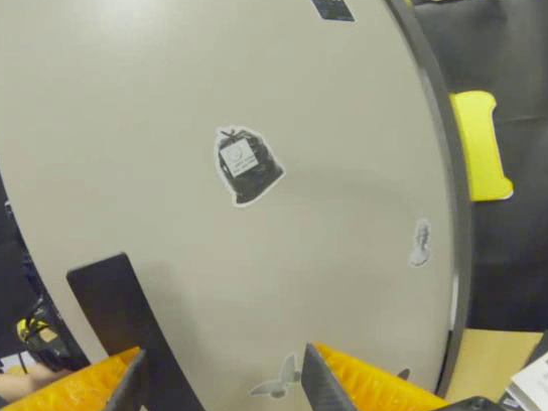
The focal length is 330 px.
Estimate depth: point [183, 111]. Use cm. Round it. 14 centimeters
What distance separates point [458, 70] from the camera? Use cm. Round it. 60 centimeters
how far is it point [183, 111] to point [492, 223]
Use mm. 759 millimeters
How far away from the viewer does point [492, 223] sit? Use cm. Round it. 64 centimeters
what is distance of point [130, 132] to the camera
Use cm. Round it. 13 centimeters
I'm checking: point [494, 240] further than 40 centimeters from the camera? yes
